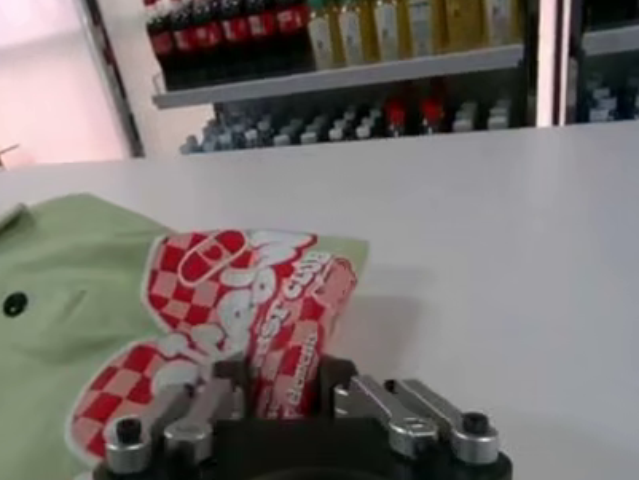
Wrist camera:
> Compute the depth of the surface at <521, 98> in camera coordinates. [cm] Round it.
I'd say 108 cm.
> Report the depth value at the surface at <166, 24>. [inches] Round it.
That's 50 in.
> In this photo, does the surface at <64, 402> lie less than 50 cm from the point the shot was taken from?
Yes.
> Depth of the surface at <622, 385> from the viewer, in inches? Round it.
Approximately 8 in.
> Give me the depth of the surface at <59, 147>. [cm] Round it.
Approximately 246 cm.
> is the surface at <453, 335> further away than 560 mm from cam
No.
